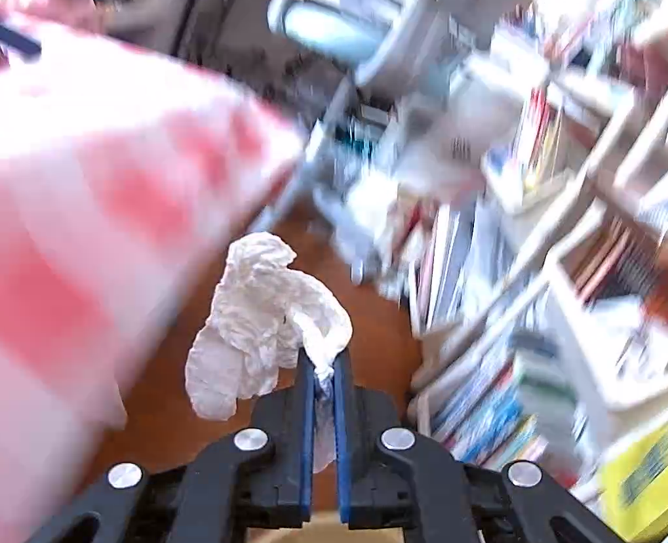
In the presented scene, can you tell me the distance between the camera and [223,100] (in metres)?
0.41

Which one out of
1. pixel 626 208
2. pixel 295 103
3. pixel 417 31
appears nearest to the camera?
pixel 626 208

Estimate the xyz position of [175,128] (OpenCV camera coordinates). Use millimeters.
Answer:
(-136, -123, 313)

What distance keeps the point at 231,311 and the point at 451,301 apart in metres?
0.70

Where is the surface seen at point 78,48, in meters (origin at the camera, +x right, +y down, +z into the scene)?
(-0.328, -0.287, 0.385)

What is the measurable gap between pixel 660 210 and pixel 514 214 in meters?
0.29

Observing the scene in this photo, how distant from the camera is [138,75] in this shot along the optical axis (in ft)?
1.25

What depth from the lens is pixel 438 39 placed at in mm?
599

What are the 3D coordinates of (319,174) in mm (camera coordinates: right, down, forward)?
(-35, -241, 978)

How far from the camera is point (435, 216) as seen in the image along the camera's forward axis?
880 mm

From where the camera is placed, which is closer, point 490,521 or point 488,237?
point 490,521

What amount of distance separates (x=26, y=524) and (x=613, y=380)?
0.44 metres

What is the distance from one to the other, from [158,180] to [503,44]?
1154mm

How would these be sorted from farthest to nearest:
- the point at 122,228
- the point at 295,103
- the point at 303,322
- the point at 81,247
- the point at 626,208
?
1. the point at 295,103
2. the point at 626,208
3. the point at 122,228
4. the point at 81,247
5. the point at 303,322

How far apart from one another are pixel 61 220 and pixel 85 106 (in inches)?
6.30

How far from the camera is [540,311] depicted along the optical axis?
1.768 feet

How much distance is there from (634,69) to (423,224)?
0.58m

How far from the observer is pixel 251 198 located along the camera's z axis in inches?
16.60

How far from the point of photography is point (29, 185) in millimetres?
182

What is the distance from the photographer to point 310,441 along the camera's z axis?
8.2 cm

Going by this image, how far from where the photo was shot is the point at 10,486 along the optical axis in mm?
121

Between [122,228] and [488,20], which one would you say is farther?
[488,20]

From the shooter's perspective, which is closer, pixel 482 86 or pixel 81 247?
pixel 81 247
